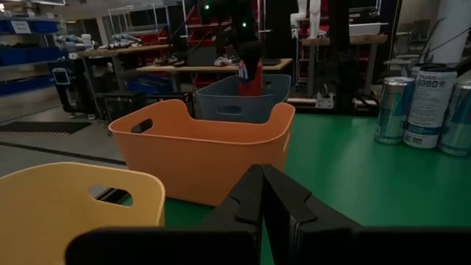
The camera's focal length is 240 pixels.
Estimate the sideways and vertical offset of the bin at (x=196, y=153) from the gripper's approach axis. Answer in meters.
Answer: left by 0.065 and down by 0.077
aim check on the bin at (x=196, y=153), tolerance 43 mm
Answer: Nope
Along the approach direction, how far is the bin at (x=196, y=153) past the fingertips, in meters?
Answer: 0.195
